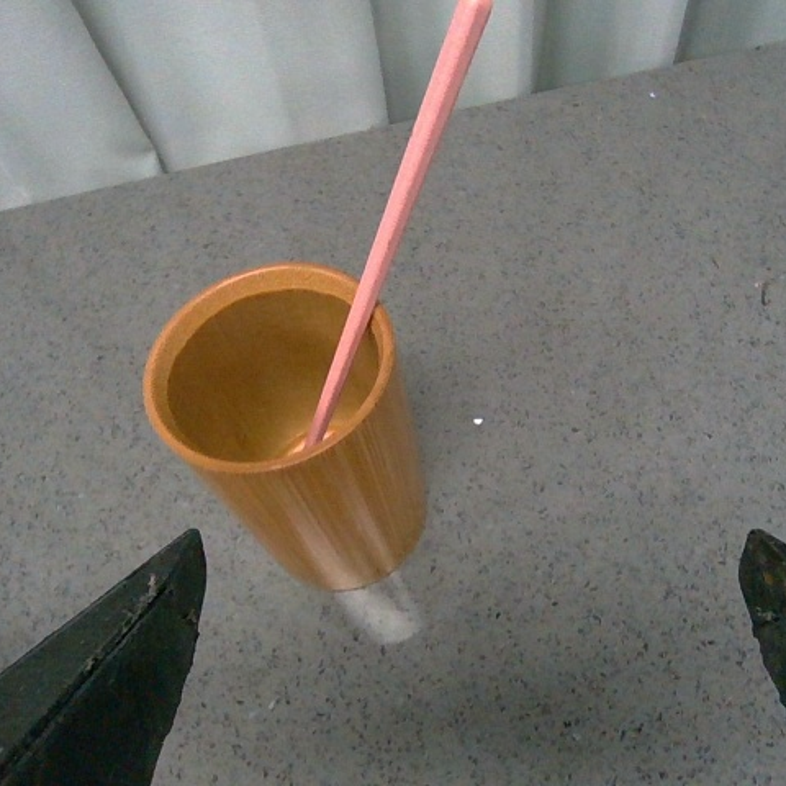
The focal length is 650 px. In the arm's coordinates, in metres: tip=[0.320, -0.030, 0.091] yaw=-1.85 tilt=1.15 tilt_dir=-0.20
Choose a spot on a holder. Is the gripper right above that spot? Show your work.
Holder: at (292, 424)
Going straight down, the gripper lands at: (496, 742)
Error right in the picture: about -0.078 m
Error up in the picture: about 0.115 m
Picture right, in the arm's axes = (cos(yaw), sin(yaw)) = (cos(-1.85), sin(-1.85)) = (-0.276, -0.961)
Picture up, in the arm's axes = (-sin(yaw), cos(yaw)) = (0.961, -0.276)
Move = error right * picture right + error up * picture up = -0.078 * (-0.276, -0.961) + 0.115 * (0.961, -0.276) = (0.132, 0.043) m
New position = tip + move = (0.320, -0.030) + (0.132, 0.043) = (0.452, 0.013) m
Distance to move = sqrt(0.132^2 + 0.043^2) = 0.139 m
Lined up (within 0.02 m)? 0.139 >= 0.02, so no
